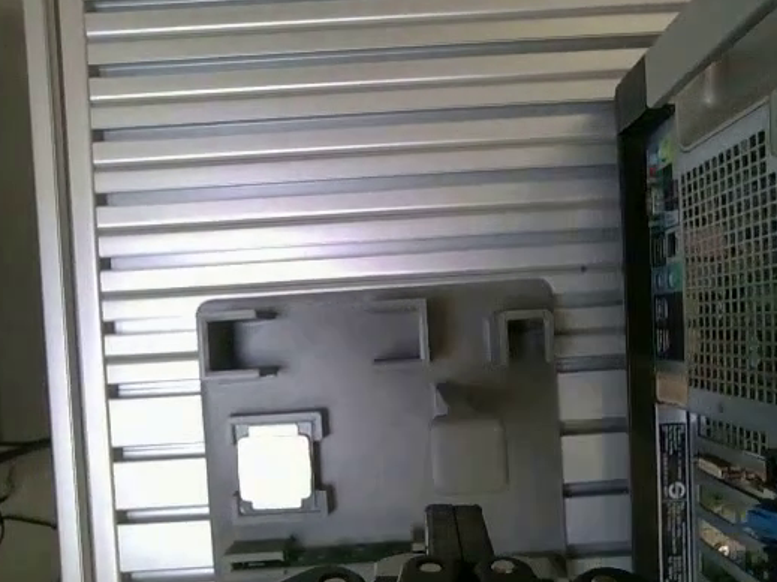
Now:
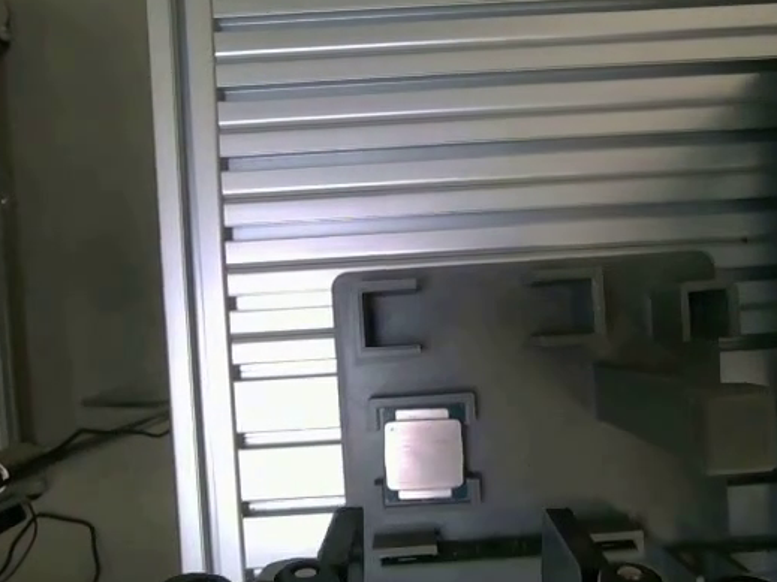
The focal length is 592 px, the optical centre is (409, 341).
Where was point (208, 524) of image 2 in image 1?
[88, 530]
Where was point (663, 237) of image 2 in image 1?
[506, 266]
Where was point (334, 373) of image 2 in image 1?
[199, 392]
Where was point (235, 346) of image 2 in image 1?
[111, 367]
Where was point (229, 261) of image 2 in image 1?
[105, 289]
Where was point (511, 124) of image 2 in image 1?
[363, 162]
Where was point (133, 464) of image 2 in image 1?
hidden
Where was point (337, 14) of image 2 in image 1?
[204, 61]
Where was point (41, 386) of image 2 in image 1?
[7, 392]
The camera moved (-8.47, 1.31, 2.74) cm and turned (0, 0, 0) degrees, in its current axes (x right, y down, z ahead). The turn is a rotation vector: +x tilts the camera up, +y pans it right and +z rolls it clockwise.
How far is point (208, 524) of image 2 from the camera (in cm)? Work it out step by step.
In image 1: (88, 530)
Lens distortion: small
With the camera's turn undone = (88, 530) rotated by (0, 0, 0) degrees = (88, 530)
Parallax in x = 88 - 208 = -120 px
Pixels from centre = 88 - 409 = -321 px
Depth = (focal length * move right - pixels from centre * move ahead) / parallax = (592 * (-8.47) - (-321) * 2.74) / (-120) = (-5014.24 - (-879.54)) / (-120) = -4134.7 / (-120) = 34.5 cm
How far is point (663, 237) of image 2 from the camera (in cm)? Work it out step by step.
In image 1: (506, 266)
Lens distortion: small
With the camera's turn undone = (506, 266) rotated by (0, 0, 0) degrees = (506, 266)
Parallax in x = 506 - 663 = -157 px
Pixels from centre = 506 - 409 = 97 px
Depth = (focal length * move right - pixels from centre * move ahead) / parallax = (592 * (-8.47) - 97 * 2.74) / (-157) = (-5014.24 - 265.78) / (-157) = -5280.02 / (-157) = 33.6 cm
